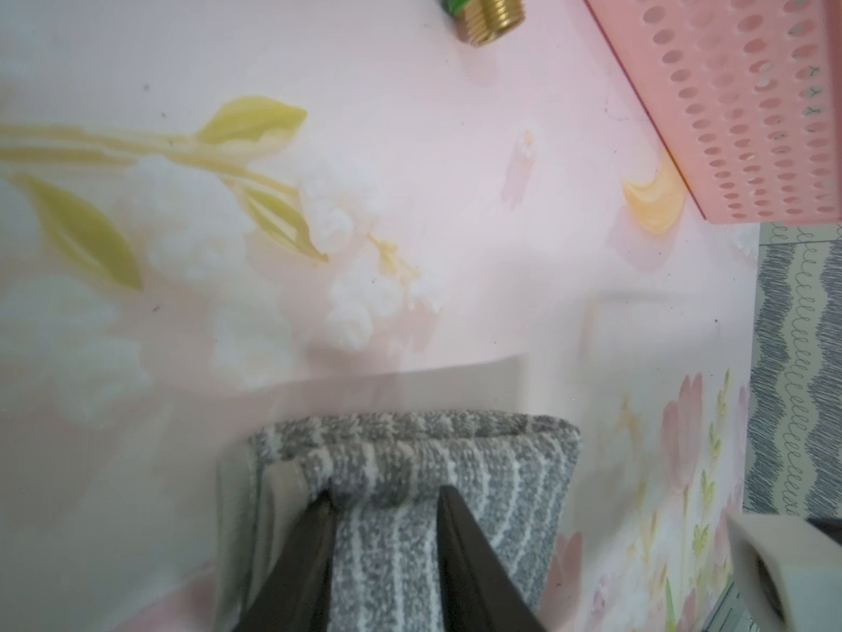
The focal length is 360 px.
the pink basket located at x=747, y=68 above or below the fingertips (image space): above
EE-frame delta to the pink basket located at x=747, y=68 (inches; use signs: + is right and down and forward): 7.4, -4.2, 6.2
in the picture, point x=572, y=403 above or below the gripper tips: above
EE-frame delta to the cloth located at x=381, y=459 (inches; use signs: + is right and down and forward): -0.1, -0.3, 0.3
